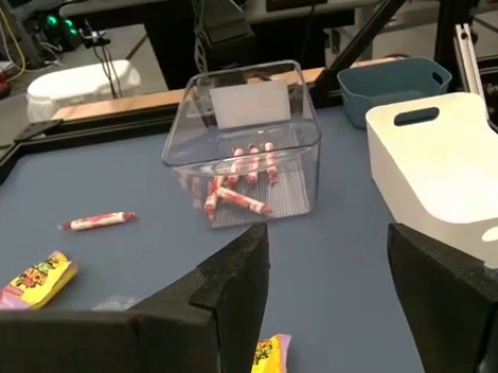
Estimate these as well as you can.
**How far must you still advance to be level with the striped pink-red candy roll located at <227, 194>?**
9.0 in

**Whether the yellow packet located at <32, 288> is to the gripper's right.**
no

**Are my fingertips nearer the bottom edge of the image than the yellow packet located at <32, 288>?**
no

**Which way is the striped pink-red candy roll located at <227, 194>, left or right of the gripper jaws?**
left

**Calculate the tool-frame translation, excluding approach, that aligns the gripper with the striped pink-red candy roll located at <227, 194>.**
left: 3.2 in and down: 2.8 in

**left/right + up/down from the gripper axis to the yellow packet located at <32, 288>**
left: 10.6 in and down: 6.0 in

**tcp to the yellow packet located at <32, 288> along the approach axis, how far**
7.0 in

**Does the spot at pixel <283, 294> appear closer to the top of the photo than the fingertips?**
no

